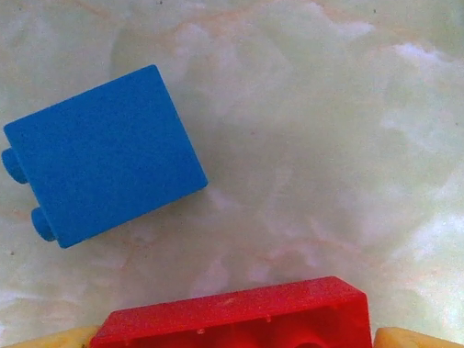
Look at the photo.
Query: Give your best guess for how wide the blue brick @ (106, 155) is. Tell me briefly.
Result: My estimate is 3.8cm.
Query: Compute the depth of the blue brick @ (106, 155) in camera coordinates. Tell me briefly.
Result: That's 8.5cm.
